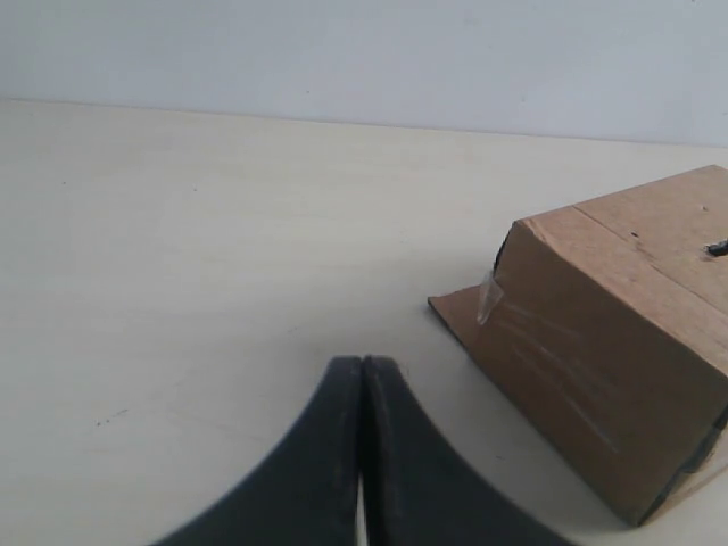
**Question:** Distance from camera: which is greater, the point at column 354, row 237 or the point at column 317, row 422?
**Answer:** the point at column 354, row 237

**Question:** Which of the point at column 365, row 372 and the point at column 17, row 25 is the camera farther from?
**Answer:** the point at column 17, row 25

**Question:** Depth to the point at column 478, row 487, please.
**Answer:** around 7 centimetres

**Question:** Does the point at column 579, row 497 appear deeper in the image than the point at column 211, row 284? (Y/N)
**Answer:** N

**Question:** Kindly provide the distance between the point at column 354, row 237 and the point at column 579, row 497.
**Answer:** around 26 centimetres

